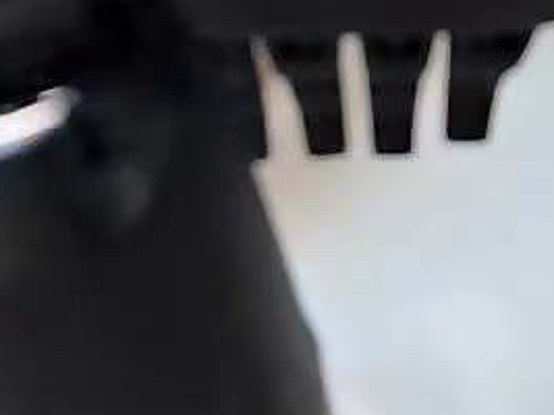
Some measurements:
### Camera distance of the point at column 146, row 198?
61 mm

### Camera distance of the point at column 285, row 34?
60 mm

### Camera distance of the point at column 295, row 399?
81 mm

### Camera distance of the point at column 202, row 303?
69 mm

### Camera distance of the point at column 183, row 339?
69 mm

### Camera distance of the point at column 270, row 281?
75 mm

